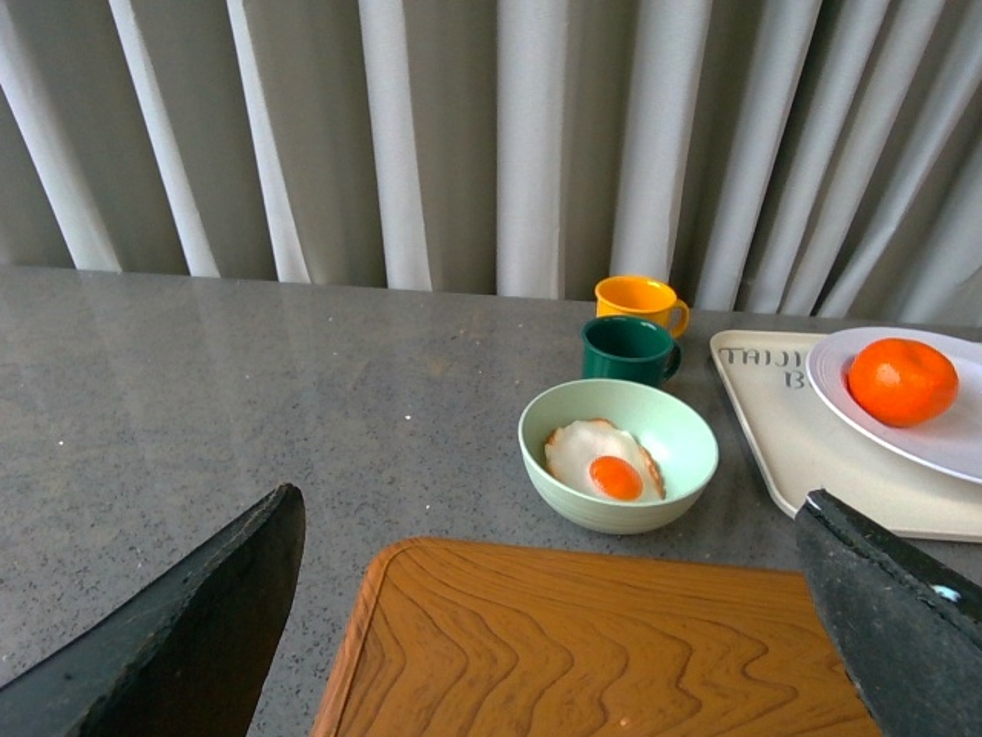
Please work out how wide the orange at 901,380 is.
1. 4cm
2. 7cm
2
